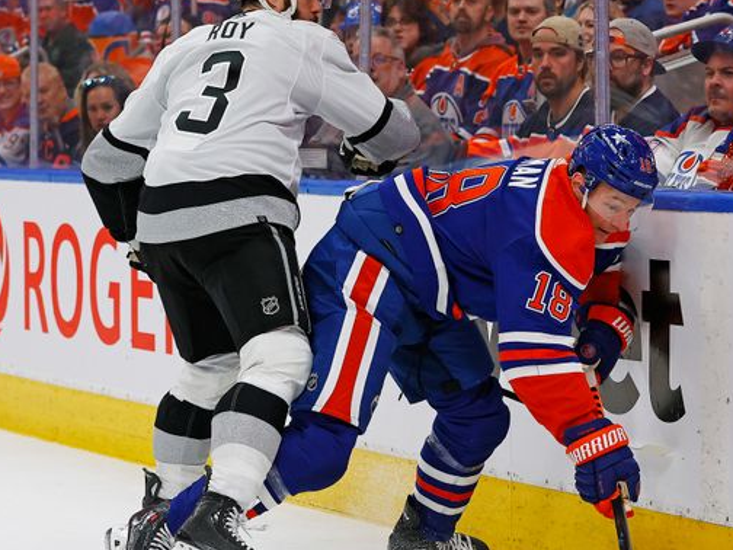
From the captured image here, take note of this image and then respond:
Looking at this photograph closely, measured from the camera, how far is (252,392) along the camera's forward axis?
675 cm

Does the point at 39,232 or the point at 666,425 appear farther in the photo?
the point at 39,232

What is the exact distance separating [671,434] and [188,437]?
1018 mm

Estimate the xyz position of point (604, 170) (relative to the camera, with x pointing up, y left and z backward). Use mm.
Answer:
(192, -440, -6565)

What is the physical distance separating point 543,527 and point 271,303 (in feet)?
4.28

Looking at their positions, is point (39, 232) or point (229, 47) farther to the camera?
point (39, 232)

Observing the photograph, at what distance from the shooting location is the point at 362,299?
704 centimetres

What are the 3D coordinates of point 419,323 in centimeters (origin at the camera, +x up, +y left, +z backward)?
(-10, -11, -726)

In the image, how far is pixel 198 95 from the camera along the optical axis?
7181 mm

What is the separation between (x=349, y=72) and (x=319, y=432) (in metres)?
0.90

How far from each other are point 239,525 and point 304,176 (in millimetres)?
3071

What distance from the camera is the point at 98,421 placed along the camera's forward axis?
10.9 m

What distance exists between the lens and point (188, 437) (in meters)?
7.46

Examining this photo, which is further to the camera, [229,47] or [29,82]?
[29,82]

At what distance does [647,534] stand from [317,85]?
116 centimetres

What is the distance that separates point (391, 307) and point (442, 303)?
14 centimetres

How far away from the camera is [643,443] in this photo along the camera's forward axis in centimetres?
738

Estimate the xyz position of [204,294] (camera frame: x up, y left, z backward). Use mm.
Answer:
(-40, 333, -7303)

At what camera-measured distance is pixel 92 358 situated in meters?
11.0

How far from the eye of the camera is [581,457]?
642 centimetres

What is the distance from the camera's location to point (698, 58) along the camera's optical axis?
778 centimetres
